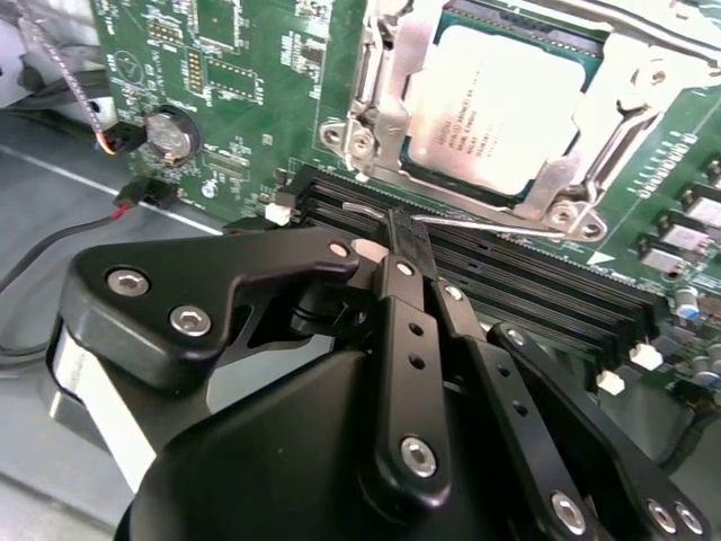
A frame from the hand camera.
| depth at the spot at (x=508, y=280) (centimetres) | 17.0 |
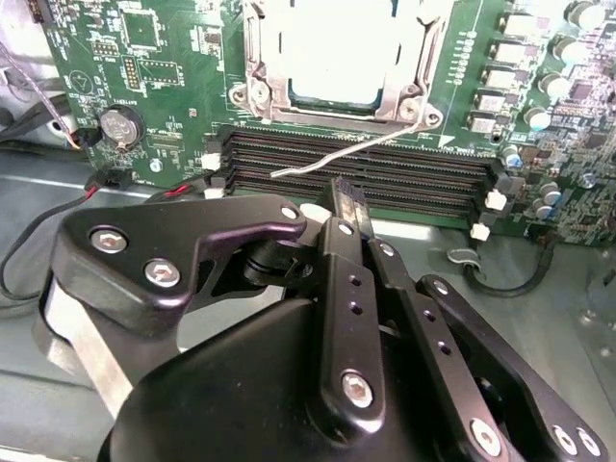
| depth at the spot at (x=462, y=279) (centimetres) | 19.6 |
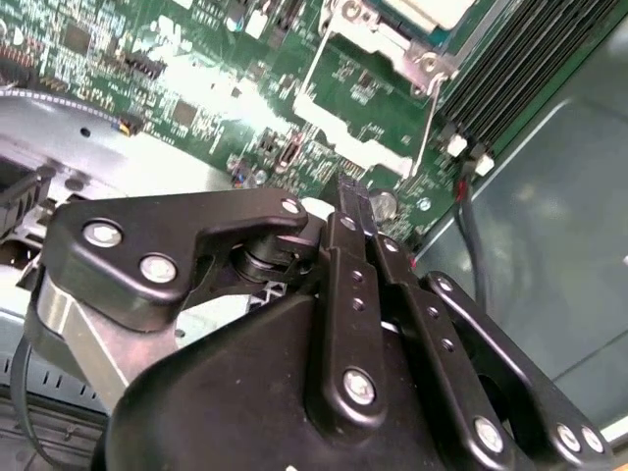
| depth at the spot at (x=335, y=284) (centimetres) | 8.9 |
